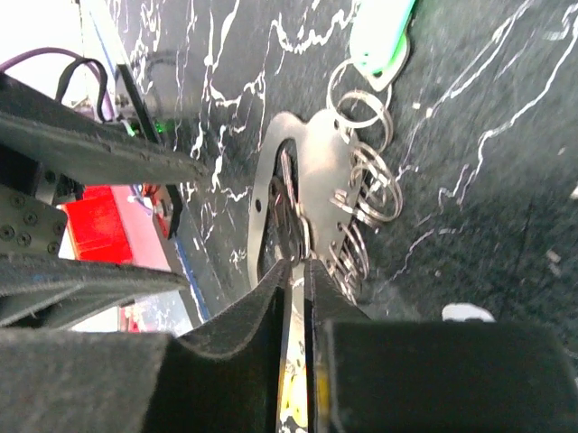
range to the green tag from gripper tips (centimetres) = 8.9
